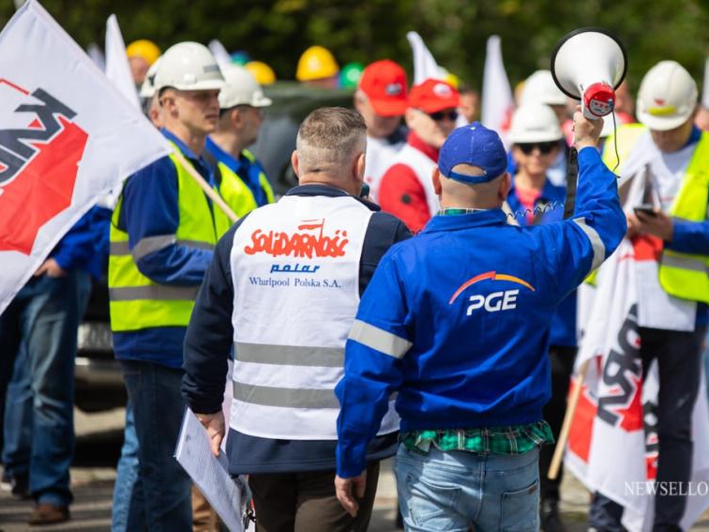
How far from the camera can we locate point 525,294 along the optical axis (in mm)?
8058

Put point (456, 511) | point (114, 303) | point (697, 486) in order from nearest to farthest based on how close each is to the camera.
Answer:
point (456, 511) < point (114, 303) < point (697, 486)

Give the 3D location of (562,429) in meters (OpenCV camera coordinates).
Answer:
(1.04, 0.82, 13.48)

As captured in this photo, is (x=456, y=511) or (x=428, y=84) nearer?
(x=456, y=511)

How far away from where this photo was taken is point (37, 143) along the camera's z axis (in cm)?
1041

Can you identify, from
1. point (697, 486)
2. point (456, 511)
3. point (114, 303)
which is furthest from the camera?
point (697, 486)

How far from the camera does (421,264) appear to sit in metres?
7.98

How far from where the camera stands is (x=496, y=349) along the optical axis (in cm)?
804

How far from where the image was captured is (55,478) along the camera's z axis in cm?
1339

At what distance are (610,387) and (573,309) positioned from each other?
2.48 ft

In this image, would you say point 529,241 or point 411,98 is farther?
point 411,98

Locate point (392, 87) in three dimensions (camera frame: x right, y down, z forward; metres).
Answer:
(0.22, -1.03, 15.62)

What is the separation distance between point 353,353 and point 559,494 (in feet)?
19.5

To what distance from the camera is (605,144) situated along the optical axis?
13069 millimetres

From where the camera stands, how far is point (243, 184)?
39.1 ft

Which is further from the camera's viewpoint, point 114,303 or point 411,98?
point 411,98

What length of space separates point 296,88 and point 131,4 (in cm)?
1429

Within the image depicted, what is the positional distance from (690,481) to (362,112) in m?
4.15

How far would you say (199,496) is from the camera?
11.8 meters

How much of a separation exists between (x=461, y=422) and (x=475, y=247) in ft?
1.72

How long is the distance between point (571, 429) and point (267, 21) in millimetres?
19251

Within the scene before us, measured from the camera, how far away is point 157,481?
34.0 ft

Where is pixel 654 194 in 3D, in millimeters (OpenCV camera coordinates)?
(1366, -325, 12283)
